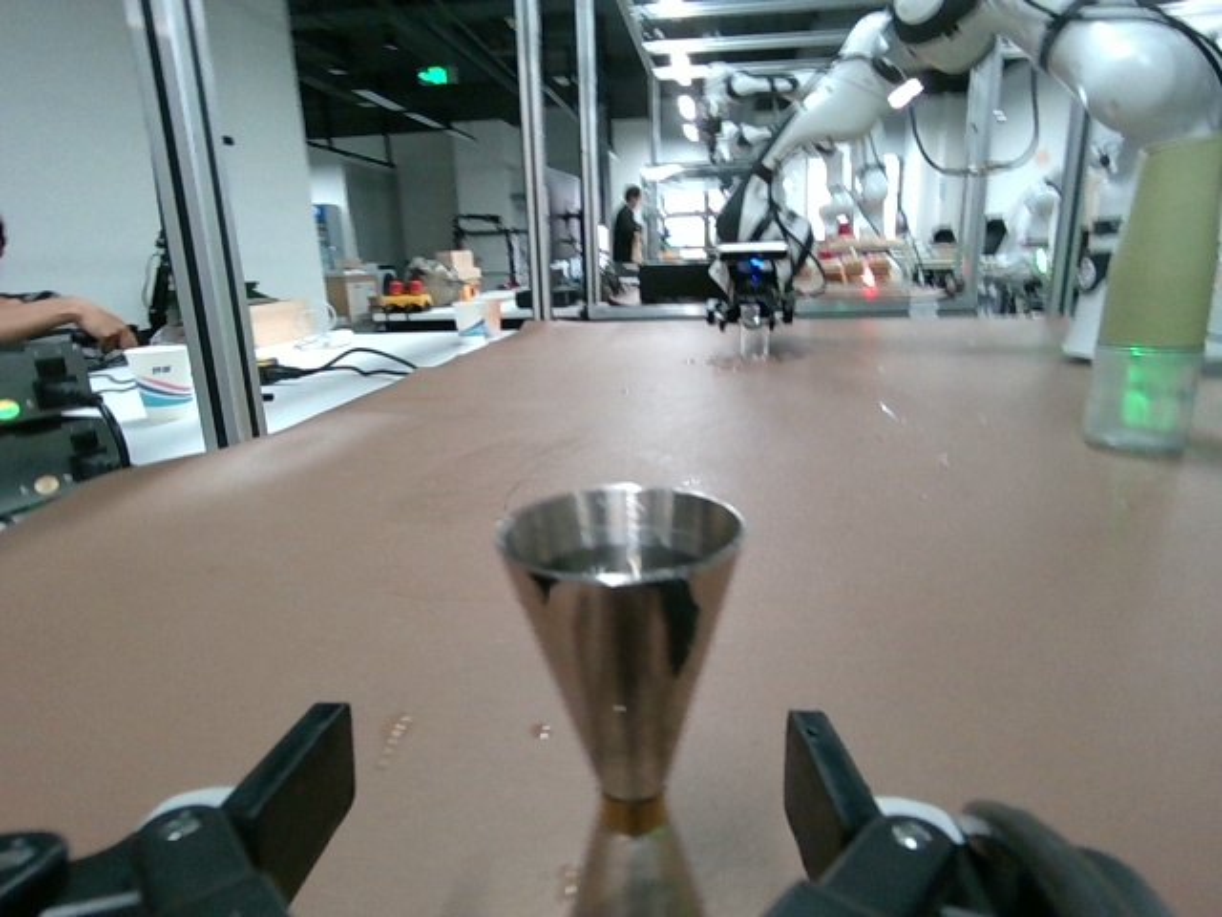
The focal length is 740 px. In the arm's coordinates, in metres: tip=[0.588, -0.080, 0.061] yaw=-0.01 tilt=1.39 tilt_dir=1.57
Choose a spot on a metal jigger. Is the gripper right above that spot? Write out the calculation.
Metal jigger: pixel (634, 648)
Spot straight below the gripper: below the picture
Gap right in the picture ≈ 0.015 m
Gap up in the picture ≈ 0.020 m
Picture right, in the arm's axes = (cos(yaw), sin(yaw)) = (cos(-0.01), sin(-0.01)) = (1.000, -0.010)
Picture up, in the arm's axes = (-sin(yaw), cos(yaw)) = (0.010, 1.000)
Move = gap right × picture right + gap up × picture up = 0.015 × (1.000, -0.010) + 0.020 × (0.010, 1.000) = (0.015, 0.020) m
Goal = tip + move = (0.588, -0.080) + (0.015, 0.020) = (0.603, -0.060) m
Length of the move = √(0.015² + 0.020²) = 0.025 m
Lined up (within 0.02 m)? 0.025 ≥ 0.02, so no
